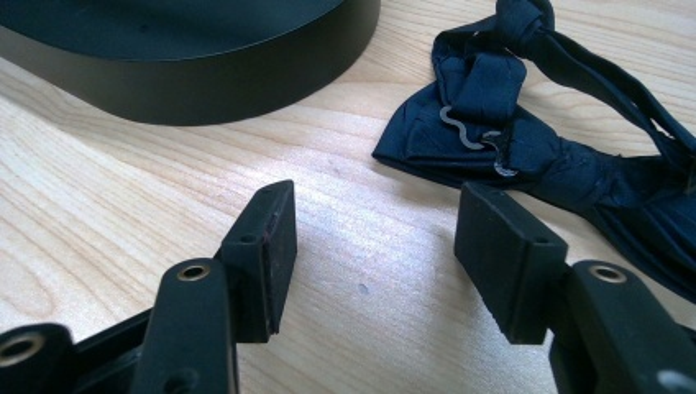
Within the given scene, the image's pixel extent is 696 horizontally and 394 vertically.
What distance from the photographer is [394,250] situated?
10.9 centimetres

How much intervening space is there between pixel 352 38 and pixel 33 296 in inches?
5.23

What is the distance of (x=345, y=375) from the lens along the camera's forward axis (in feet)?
0.30

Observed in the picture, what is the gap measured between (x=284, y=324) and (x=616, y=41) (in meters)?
0.18

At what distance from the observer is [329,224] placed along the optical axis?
11.3 cm

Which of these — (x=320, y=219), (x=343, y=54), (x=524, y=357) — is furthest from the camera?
(x=343, y=54)

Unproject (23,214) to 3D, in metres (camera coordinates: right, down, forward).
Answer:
(-0.105, 0.006, 0.115)

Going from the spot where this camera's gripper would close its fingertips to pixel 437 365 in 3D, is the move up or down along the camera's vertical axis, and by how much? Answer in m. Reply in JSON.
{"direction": "down", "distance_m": 0.037}

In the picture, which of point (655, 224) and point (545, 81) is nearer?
point (655, 224)

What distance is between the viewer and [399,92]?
0.464ft

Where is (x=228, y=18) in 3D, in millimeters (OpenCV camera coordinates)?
(-54, -81, 161)

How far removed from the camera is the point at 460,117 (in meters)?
0.11

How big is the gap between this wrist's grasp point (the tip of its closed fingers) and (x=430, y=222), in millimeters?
18

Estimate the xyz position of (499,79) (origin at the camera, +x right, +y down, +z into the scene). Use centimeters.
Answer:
(4.7, -3.6, 10.9)

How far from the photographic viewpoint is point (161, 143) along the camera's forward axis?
0.13 metres

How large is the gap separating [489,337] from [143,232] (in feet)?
0.35

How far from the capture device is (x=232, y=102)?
12.5cm

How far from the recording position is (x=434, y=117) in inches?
4.58

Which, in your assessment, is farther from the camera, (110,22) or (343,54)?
(110,22)

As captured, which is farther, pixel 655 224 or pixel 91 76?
pixel 91 76

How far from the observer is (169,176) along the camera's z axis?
0.12 m

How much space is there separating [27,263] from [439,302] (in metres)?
0.12

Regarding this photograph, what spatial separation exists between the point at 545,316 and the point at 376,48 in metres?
0.12

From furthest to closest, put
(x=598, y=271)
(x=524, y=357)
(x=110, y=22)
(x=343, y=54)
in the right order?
(x=110, y=22), (x=343, y=54), (x=524, y=357), (x=598, y=271)

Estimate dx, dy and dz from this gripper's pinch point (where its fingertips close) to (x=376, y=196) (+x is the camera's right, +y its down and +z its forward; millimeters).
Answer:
(1, -7, 6)

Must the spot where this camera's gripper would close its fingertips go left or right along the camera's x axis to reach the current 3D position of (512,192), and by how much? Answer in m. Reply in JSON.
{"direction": "right", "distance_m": 0.045}
